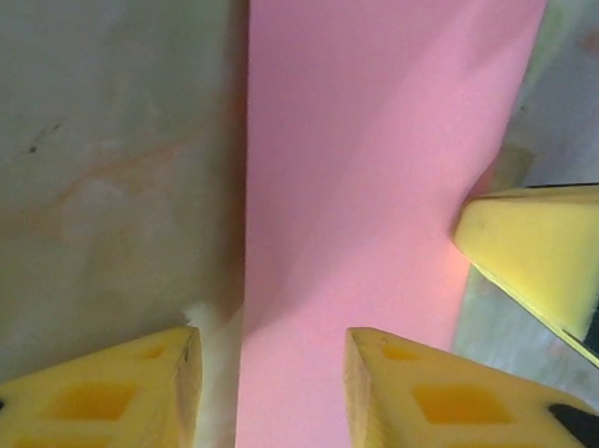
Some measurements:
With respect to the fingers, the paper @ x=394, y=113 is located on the right.
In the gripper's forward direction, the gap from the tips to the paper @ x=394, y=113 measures 3.8 centimetres.
